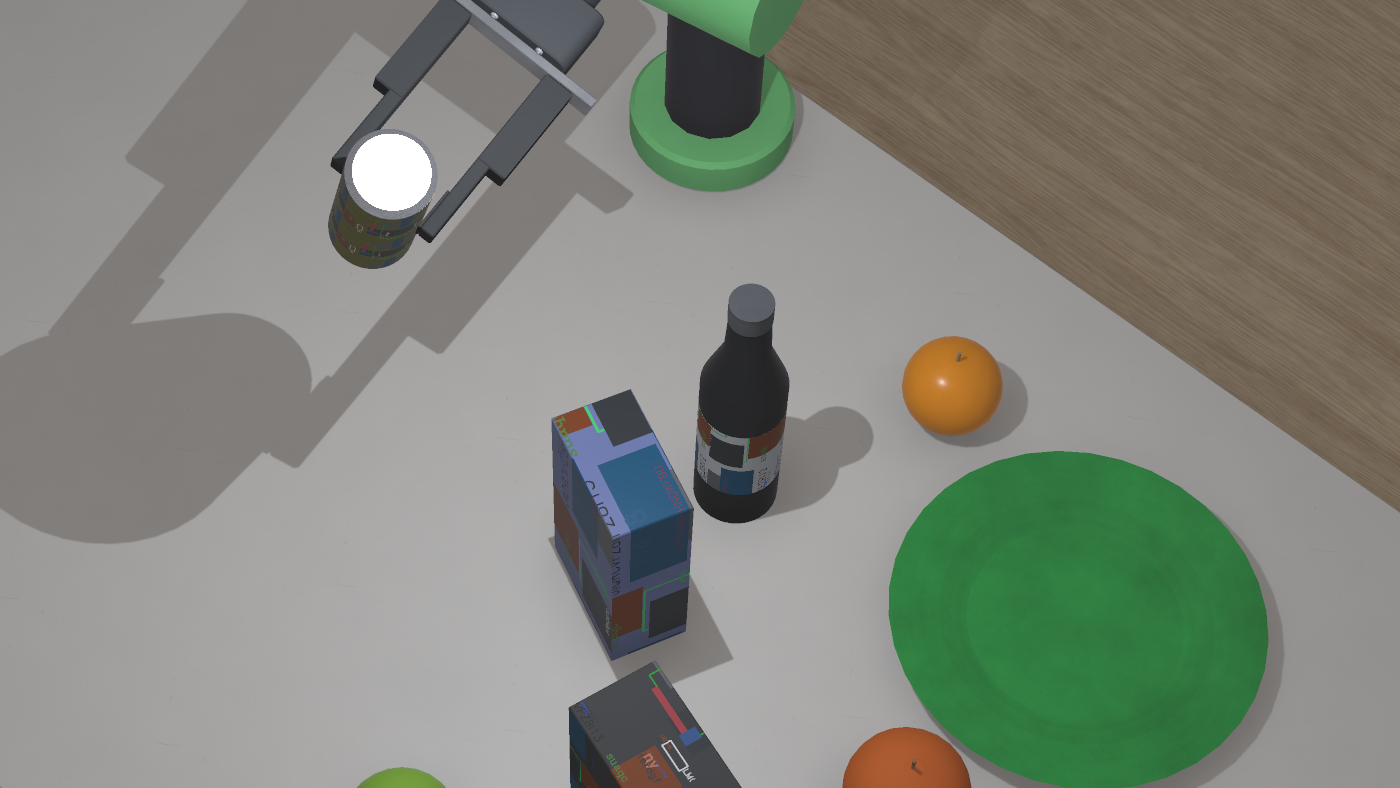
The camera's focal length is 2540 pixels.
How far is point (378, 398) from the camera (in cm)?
184.0
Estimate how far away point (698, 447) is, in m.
1.746
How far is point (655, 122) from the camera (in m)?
1.941
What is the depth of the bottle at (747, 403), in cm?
167.4
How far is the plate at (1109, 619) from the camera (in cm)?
175.8
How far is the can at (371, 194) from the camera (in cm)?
141.1
